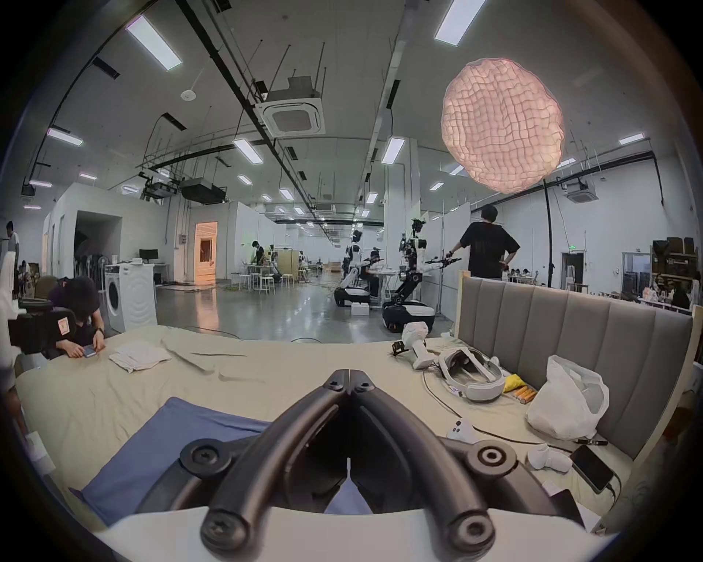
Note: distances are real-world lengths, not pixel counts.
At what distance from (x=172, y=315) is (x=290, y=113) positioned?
148.94 inches

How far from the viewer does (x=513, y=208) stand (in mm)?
5780

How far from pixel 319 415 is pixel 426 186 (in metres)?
7.856

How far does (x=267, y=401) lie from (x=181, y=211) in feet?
26.625

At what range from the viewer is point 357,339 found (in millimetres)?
2389

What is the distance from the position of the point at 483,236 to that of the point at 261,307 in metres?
3.788

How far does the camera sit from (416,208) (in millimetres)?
3704

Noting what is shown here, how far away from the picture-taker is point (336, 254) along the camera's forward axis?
287.92 inches

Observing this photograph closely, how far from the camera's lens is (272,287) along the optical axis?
5.921 meters

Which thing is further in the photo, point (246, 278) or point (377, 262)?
point (246, 278)

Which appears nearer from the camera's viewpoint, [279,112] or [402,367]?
[402,367]

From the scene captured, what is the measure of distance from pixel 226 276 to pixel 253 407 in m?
7.048

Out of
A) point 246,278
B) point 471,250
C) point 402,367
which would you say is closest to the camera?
point 402,367

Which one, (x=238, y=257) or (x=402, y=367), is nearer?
(x=402, y=367)

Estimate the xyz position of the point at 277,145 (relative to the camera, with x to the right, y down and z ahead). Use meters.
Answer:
(-1.944, -3.567, 4.479)

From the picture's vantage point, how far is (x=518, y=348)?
23.49 inches

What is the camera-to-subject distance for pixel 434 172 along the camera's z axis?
635.6 centimetres

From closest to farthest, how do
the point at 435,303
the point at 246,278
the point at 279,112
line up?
1. the point at 279,112
2. the point at 435,303
3. the point at 246,278

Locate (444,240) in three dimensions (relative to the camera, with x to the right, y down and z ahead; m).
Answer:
(1.566, -0.689, 3.254)

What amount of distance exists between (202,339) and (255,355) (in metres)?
0.374

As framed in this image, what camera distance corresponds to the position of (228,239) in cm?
622.1

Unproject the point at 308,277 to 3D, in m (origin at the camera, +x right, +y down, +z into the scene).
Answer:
(-1.469, -0.125, 6.882)

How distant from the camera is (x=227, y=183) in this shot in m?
6.190
